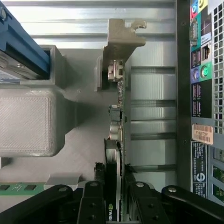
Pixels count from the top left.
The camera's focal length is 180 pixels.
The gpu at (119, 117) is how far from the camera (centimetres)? 14.3 centimetres
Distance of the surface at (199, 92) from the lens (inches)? 7.6 inches
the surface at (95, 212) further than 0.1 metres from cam no
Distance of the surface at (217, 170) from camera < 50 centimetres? yes
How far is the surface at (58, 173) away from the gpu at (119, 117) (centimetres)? 11.9 centimetres
